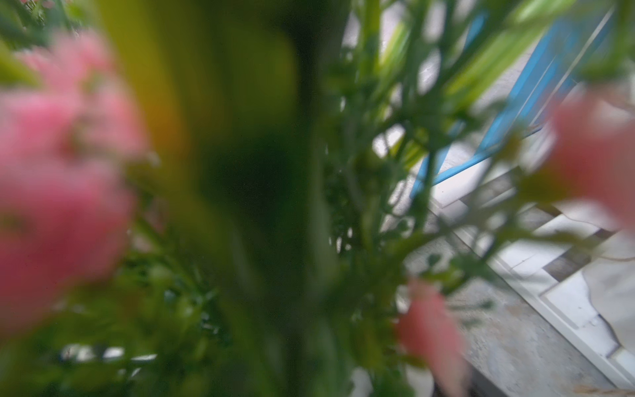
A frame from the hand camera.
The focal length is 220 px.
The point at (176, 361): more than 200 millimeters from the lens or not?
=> no
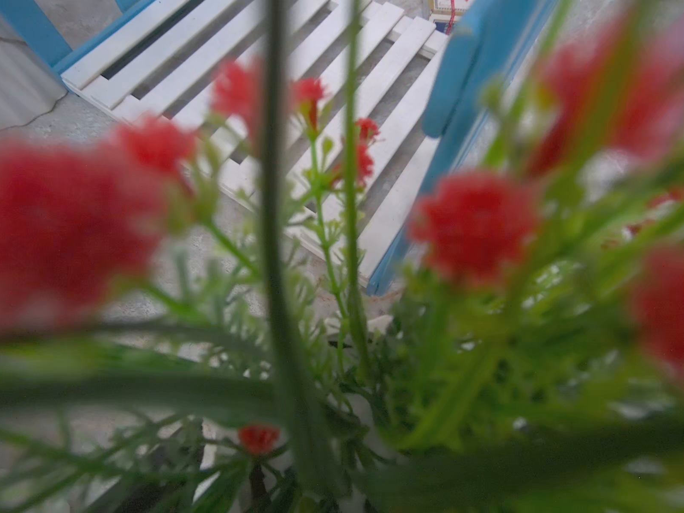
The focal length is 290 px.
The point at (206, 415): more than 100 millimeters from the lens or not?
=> no
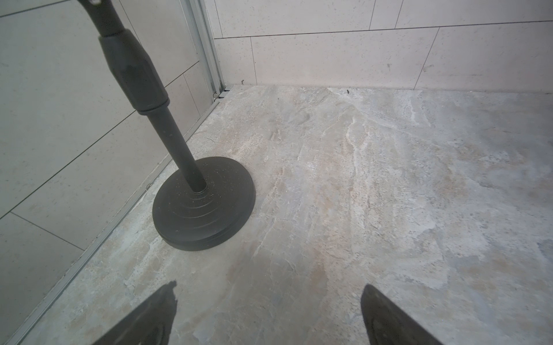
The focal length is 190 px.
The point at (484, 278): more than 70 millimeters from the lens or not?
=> yes
